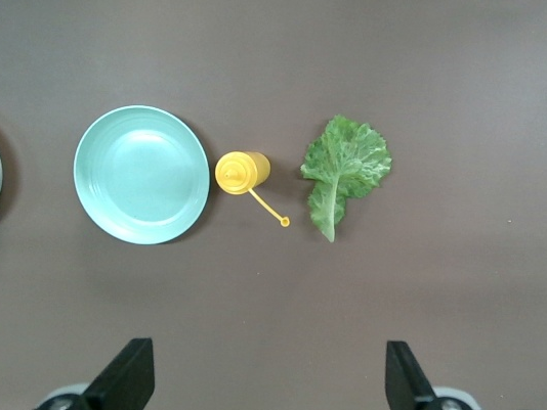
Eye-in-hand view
- If the arm must stay on the far side of the green lettuce leaf near (x=348, y=161) from the yellow squeeze bottle near (x=241, y=171), which side of the green lettuce leaf near (x=348, y=161) should it be on, left or right?
= right
- A person faces the camera. To push the yellow squeeze bottle near (x=241, y=171) toward the green lettuce leaf near (x=348, y=161), which way should they slide it, their left or right?
= left
